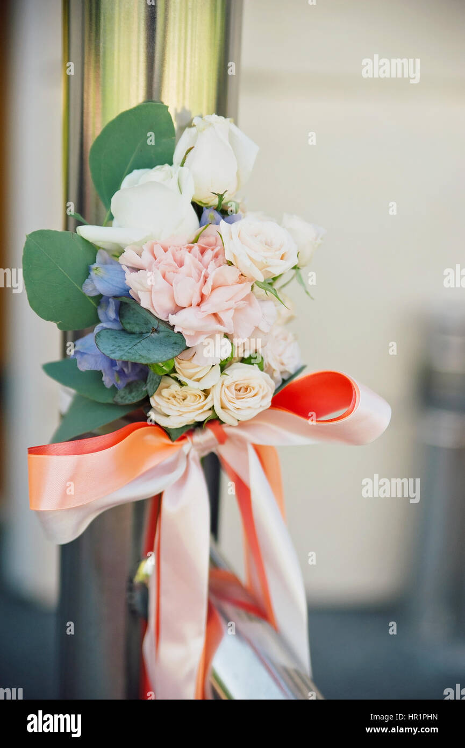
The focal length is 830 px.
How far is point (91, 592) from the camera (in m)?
0.423
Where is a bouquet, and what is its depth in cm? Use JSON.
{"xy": [185, 375], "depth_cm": 36.7}
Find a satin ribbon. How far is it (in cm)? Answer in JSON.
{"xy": [187, 512], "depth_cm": 39.7}
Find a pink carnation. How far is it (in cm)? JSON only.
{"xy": [193, 287], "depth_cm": 34.5}
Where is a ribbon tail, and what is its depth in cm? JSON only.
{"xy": [179, 588], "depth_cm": 40.4}
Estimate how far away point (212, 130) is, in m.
0.360
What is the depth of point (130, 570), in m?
0.421
